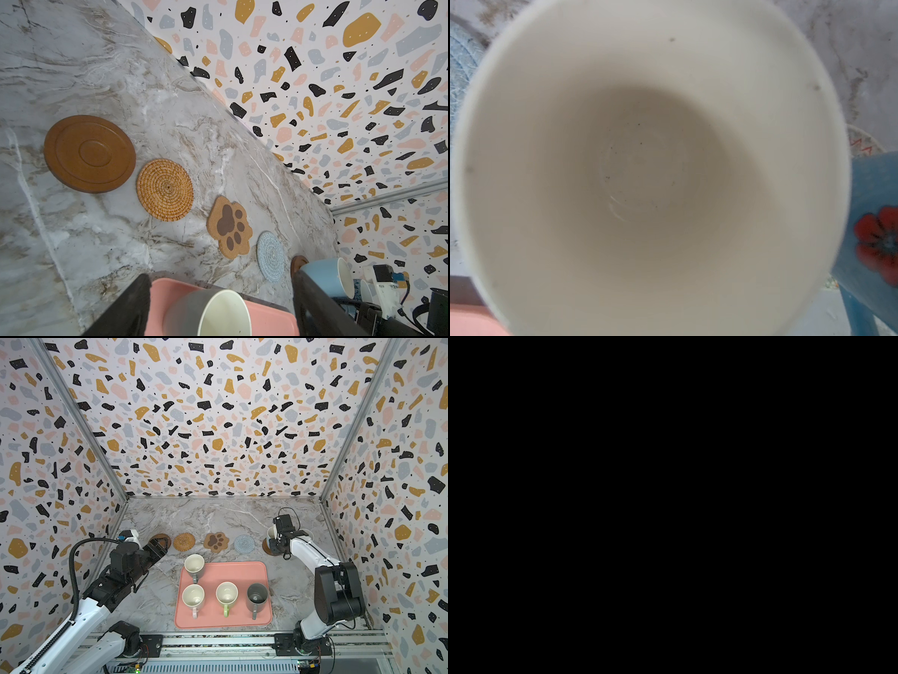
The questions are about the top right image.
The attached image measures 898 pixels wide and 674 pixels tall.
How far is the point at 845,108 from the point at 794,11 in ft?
0.235

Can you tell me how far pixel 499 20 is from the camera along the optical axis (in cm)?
14.5

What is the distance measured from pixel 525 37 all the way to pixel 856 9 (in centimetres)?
22.3

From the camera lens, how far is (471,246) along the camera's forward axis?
45mm

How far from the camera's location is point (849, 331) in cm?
19.0

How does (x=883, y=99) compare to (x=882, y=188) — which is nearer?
(x=882, y=188)

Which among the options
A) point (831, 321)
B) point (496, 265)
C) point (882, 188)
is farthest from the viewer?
point (831, 321)

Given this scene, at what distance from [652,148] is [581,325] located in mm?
104

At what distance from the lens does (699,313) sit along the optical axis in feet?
0.219

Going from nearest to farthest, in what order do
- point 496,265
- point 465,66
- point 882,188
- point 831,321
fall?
point 496,265 → point 882,188 → point 465,66 → point 831,321

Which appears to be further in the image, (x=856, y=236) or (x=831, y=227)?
(x=856, y=236)

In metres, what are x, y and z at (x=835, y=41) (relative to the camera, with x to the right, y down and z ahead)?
(0.111, -0.083, 0.182)

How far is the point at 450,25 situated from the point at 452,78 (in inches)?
1.18

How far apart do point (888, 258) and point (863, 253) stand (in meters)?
0.011

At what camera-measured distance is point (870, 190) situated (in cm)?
11.2

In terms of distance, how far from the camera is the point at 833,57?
182mm

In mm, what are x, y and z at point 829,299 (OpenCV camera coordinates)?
(105, 83, 187)

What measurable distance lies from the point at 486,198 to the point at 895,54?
0.830ft

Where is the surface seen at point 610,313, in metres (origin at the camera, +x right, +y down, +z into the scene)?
(-0.016, 0.034, 0.064)

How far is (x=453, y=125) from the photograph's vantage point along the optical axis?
13.7cm

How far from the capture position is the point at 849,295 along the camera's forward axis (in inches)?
5.87

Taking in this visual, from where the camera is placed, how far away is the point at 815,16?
0.588 ft
